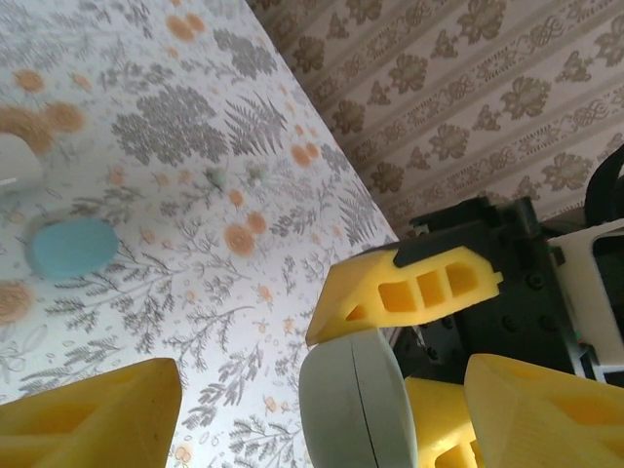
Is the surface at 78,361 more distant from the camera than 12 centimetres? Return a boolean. True
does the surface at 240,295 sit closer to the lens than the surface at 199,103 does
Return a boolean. True
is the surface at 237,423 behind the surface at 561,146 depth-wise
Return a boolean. False
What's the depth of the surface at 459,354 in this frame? ~17.0 centimetres
